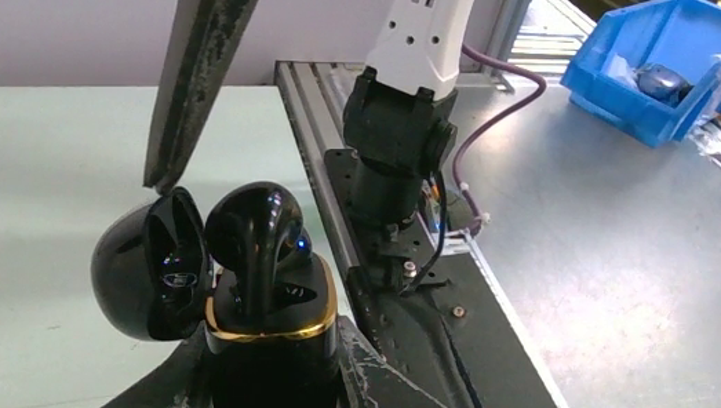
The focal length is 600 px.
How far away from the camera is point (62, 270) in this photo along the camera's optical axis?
0.458 metres

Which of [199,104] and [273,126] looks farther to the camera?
[273,126]

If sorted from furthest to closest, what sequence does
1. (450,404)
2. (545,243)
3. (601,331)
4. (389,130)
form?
(545,243) > (601,331) > (389,130) > (450,404)

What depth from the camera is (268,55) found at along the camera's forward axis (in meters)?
0.788

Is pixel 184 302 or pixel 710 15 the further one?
pixel 710 15

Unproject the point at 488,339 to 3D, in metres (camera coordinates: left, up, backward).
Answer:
(-0.101, -0.109, -0.483)

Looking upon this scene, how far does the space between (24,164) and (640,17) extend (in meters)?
0.791

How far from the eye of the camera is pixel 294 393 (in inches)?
3.72

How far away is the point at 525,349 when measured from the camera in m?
0.485

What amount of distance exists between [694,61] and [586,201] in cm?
36.5

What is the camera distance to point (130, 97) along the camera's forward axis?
2.216 ft

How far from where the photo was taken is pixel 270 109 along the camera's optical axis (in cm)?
70.6

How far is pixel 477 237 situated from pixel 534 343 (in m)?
0.127

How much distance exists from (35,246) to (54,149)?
0.144 meters

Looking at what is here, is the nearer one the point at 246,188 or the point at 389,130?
the point at 246,188

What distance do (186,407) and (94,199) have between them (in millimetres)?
502

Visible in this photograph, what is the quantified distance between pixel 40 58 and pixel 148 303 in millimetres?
728

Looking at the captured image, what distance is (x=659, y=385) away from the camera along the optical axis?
48.3 cm

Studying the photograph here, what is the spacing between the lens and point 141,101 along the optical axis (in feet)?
2.221

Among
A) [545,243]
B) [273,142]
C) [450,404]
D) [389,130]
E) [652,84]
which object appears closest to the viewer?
[450,404]

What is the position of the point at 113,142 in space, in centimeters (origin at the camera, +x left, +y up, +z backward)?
(26.0, 6.5, -60.4)

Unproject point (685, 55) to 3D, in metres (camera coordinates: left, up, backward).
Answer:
(-0.444, 0.202, -0.896)

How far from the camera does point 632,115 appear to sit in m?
0.777
